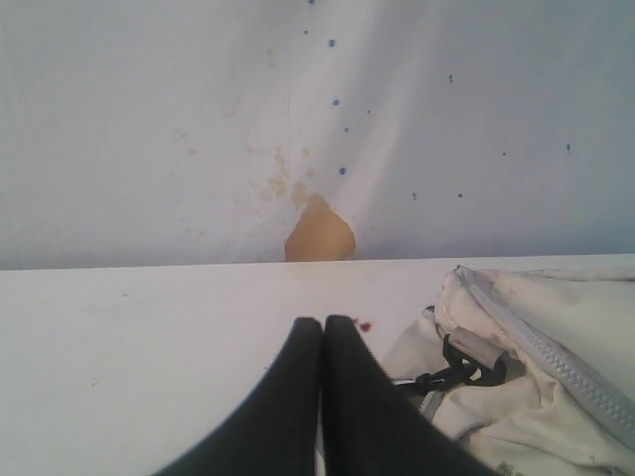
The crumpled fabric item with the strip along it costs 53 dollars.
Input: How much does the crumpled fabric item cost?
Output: 53 dollars
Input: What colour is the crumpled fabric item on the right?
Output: Cream or off-white
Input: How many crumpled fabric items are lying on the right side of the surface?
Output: One
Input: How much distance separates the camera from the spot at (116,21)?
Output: about 65.0 cm
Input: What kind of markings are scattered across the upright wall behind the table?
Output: It has small dark bluish dots and some brownish stains.
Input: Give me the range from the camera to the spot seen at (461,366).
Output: about 33.1 cm
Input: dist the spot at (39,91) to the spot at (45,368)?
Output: about 38.9 cm
